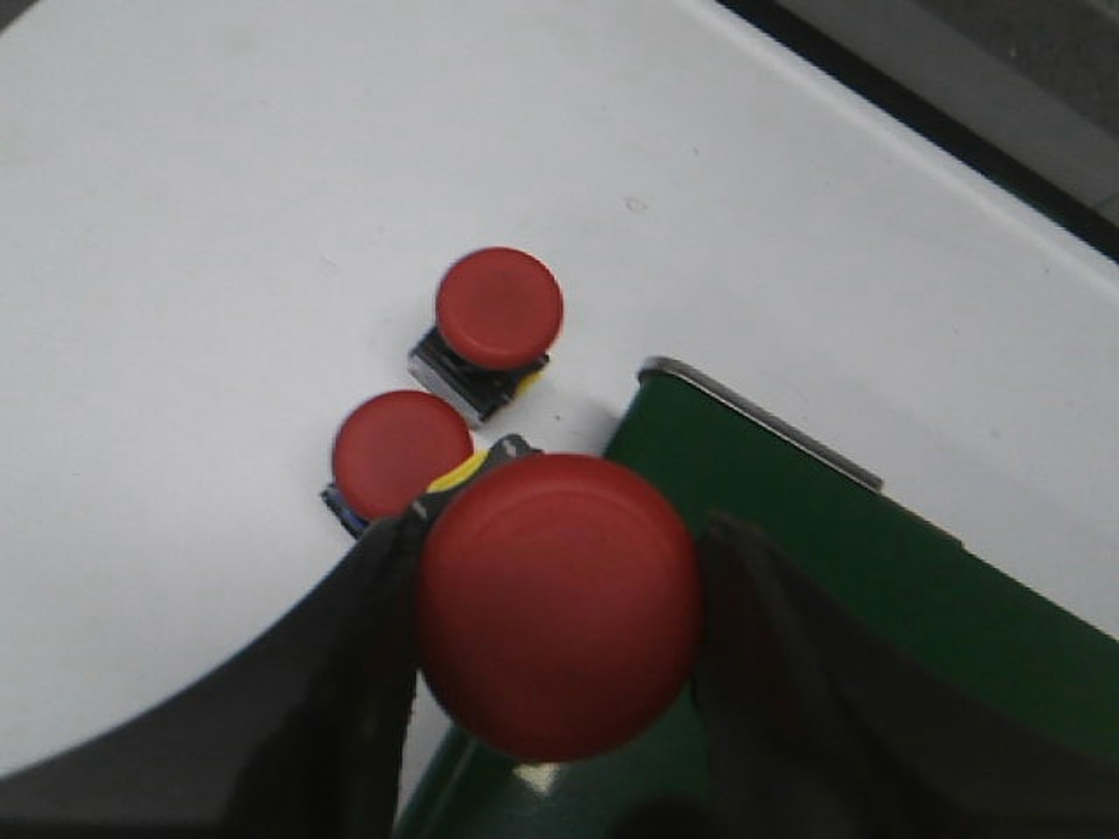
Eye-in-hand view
the red button width = 3.8 centimeters
true distance the white desk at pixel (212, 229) to the green belt at pixel (878, 570) = 25.5 centimeters
measured depth of the white desk = 31.4 centimeters
